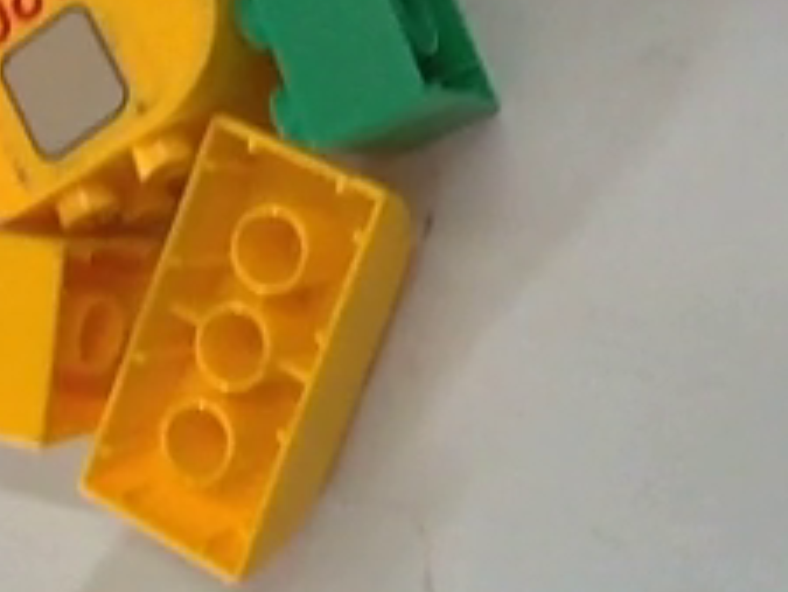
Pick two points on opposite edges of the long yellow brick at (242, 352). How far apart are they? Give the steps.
Physical span ≈ 3.6 cm
Endpoints: (139, 312), (358, 397)
Apparent span = sqrt((358 - 139)^2 + (397 - 312)^2) = 235 px
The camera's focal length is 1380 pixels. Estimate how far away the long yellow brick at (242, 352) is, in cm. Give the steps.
Depth = focal length * physical span / apparent span = 1380 * 3.6 / 235 = 21.1 cm
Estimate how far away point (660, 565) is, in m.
0.206
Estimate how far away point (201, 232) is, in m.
0.212
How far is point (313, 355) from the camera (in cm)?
21.1
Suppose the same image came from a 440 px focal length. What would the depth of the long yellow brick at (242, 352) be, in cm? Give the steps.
Depth = focal length * physical span / apparent span = 440 * 3.6 / 235 = 6.7 cm
